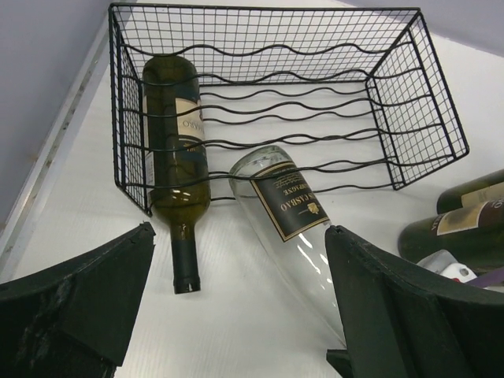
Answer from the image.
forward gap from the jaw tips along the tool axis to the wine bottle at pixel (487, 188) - 0.178 metres
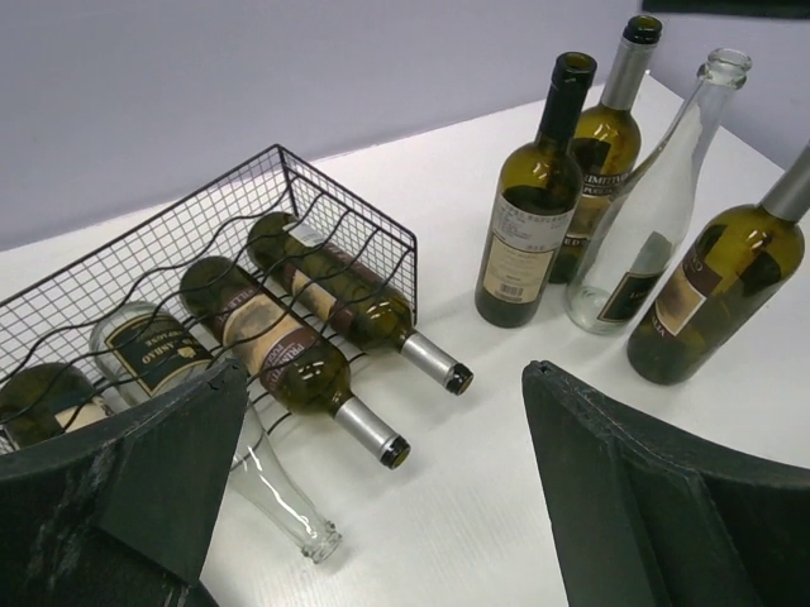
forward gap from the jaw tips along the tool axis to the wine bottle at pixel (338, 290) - 0.254 metres
